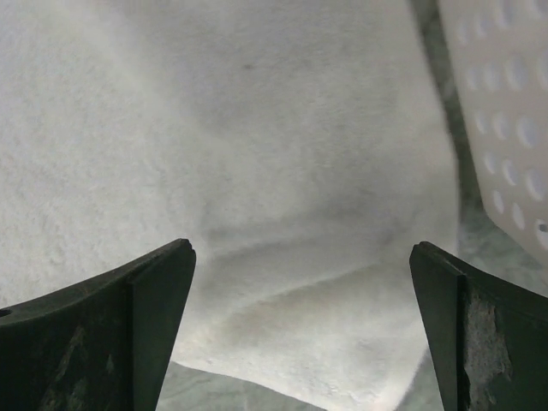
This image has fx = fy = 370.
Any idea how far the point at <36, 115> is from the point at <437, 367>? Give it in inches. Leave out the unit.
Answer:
7.1
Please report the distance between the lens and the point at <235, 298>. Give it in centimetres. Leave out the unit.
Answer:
17.6
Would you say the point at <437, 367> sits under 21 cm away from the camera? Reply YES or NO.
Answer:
YES
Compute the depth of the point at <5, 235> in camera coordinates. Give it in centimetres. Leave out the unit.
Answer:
18.2
